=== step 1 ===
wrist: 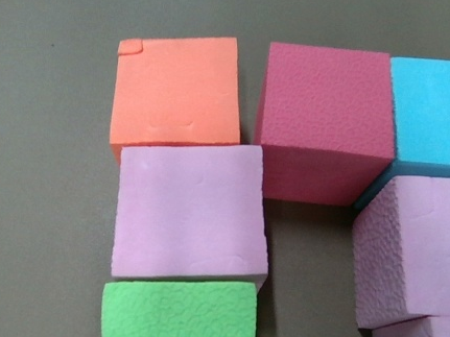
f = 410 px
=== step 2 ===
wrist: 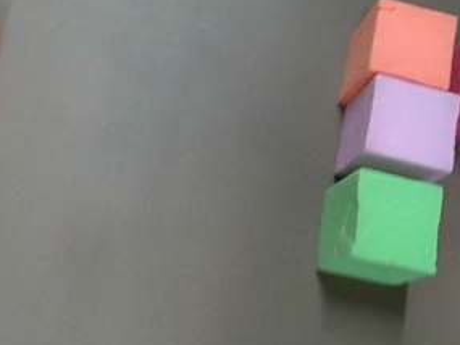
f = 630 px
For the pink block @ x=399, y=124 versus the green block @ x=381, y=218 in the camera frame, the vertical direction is up.
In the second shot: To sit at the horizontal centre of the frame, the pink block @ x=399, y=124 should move left.
